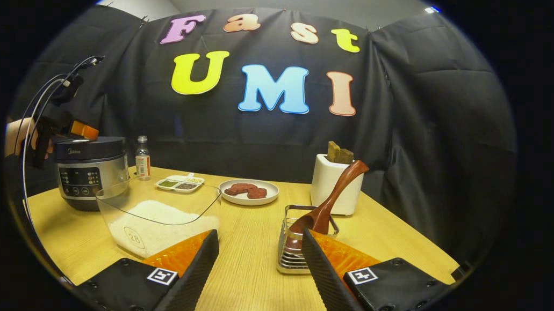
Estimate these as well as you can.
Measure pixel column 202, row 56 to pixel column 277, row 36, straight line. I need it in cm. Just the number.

45.2

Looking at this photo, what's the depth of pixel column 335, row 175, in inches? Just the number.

16.9

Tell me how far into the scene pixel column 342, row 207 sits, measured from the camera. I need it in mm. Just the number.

433

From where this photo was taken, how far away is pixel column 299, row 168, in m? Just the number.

0.864

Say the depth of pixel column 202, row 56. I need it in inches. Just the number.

29.0

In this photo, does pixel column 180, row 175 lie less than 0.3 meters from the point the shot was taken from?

No.

